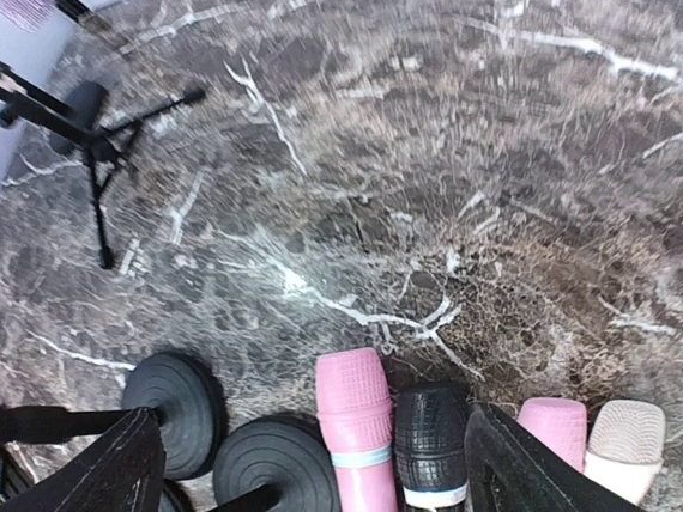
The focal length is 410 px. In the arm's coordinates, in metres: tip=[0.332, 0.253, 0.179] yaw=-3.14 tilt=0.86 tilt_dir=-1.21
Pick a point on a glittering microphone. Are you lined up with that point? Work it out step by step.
Glittering microphone: at (352, 386)
Spot straight below the gripper: (406, 394)
Error right in the picture ≈ -0.029 m
Error up in the picture ≈ 0.005 m
Picture right, in the arm's axes = (cos(yaw), sin(yaw)) = (cos(-3.14), sin(-3.14)) = (-1.000, -0.002)
Picture up, in the arm's axes = (-sin(yaw), cos(yaw)) = (0.002, -1.000)
Move = error right × picture right + error up × picture up = -0.029 × (-1.000, -0.002) + 0.005 × (0.002, -1.000) = (0.029, -0.005) m
Goal = tip + move = (0.332, 0.253) + (0.029, -0.005) = (0.361, 0.248) m
Length of the move = √(0.029² + (-0.005)²) = 0.029 m
Lined up (within 0.02 m)? 0.029 ≥ 0.02, so no
